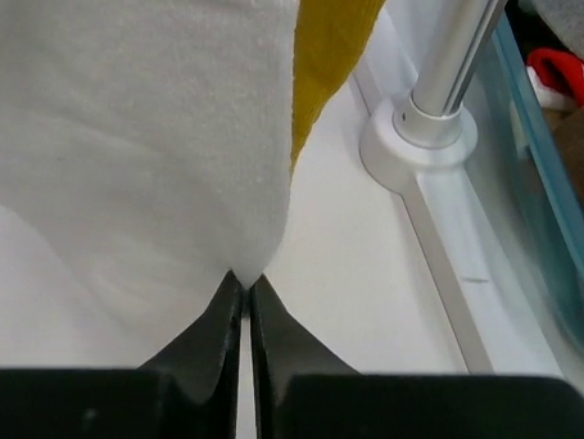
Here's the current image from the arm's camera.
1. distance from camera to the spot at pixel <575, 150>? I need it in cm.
22.6 cm from the camera.
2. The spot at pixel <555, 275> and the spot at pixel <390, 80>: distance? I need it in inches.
Roughly 5.5 in in a straight line.
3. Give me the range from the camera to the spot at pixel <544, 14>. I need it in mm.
The spot at pixel <544, 14> sits about 271 mm away.
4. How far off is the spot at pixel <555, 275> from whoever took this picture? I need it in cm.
Its depth is about 23.1 cm.
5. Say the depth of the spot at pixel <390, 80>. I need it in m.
It's roughly 0.300 m from the lens.
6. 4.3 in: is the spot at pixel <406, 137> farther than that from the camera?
yep
